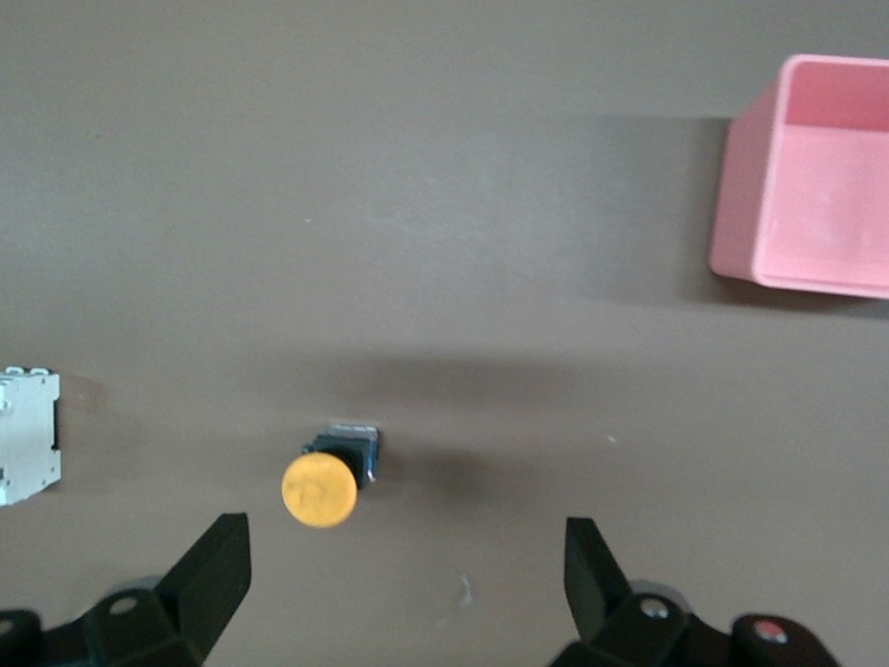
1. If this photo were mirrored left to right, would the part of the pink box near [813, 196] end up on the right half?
no
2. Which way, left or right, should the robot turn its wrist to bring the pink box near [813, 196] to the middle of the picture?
right
